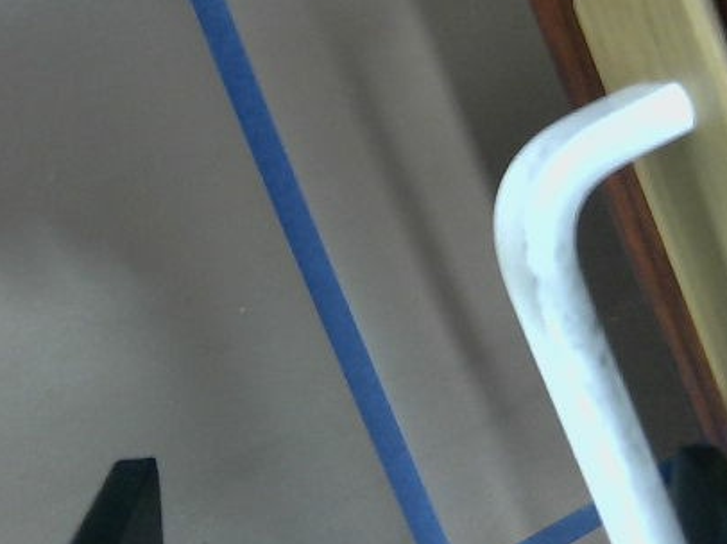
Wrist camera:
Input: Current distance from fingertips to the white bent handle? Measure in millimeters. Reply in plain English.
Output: About 67 mm.
